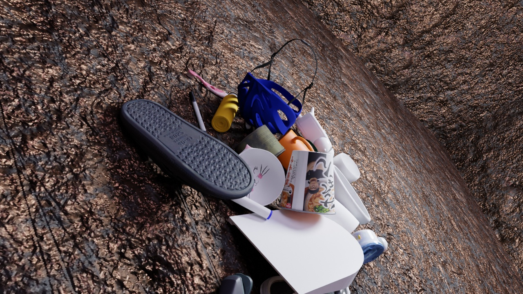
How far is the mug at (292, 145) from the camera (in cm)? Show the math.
Edge pixels: (278, 159), (306, 139)
Real size ~ 8.5 cm
Apparent size = sqrt((306 - 278)**2 + (159 - 139)**2) = 34 px
Focal length ~ 370 px
Distance = focal length * real size / apparent size = 370 * 8.5 / 34 = 92.5 cm
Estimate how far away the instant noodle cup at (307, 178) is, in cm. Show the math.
Edge pixels: (305, 151), (305, 212)
Real size ~ 13.1 cm
Apparent size = 212 - 151 = 61 px
Distance = focal length * real size / apparent size = 370 * 13.1 / 61 = 79.5 cm
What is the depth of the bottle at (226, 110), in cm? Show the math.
Edge pixels: (235, 94), (217, 131)
Real size ~ 9.8 cm
Apparent size = sqrt((235 - 217)**2 + (131 - 94)**2) = 41 px
Distance = focal length * real size / apparent size = 370 * 9.8 / 41 = 88.4 cm
